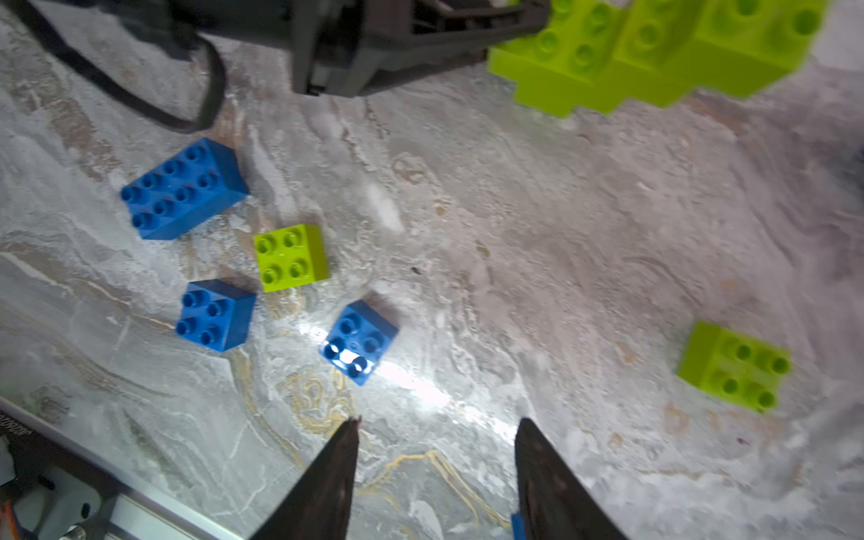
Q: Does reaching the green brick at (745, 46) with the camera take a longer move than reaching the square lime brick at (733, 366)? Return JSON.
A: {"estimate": "no"}
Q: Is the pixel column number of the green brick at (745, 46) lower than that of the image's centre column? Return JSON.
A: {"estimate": "no"}
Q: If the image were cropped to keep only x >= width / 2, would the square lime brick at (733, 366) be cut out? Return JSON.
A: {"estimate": "no"}
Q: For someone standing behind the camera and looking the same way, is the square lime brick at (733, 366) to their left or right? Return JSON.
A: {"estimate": "right"}
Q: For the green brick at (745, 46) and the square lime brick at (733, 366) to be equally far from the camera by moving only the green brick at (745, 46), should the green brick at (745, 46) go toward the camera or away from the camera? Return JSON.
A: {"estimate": "away from the camera"}
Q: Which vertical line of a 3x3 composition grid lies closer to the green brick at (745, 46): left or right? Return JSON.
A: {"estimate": "right"}
